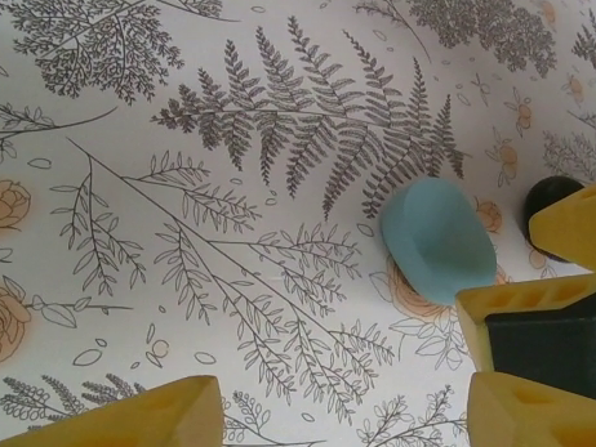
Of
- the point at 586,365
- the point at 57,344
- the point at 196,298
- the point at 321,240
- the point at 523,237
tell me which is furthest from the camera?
the point at 523,237

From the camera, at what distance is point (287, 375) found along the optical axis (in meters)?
0.201

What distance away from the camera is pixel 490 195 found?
0.268 meters

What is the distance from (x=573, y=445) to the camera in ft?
0.220

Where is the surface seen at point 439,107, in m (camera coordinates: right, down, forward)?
(0.077, -0.064, 0.269)

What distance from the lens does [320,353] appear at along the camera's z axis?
20.9 centimetres

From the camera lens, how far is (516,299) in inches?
5.99

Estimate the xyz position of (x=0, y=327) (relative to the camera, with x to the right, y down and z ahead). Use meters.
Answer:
(-0.096, 0.034, 0.170)

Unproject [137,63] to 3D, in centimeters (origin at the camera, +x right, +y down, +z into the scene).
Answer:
(-6.6, -6.6, 20.9)

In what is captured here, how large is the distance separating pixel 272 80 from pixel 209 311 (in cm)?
10.8

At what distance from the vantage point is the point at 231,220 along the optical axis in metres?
0.208

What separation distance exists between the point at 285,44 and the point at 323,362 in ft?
0.484

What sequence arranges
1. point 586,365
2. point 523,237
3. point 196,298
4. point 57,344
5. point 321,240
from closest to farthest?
point 586,365 < point 57,344 < point 196,298 < point 321,240 < point 523,237

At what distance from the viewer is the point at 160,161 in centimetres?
20.3

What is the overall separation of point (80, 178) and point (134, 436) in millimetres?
138

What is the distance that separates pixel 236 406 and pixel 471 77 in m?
0.219

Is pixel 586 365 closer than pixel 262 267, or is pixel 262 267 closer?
pixel 586 365

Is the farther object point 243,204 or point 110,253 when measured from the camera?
point 243,204

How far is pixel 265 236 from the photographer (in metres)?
0.212

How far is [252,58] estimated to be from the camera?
0.758 ft

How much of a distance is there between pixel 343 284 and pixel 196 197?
73 millimetres

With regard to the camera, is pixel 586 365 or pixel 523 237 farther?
pixel 523 237

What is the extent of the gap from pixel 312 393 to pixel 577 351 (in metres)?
0.108
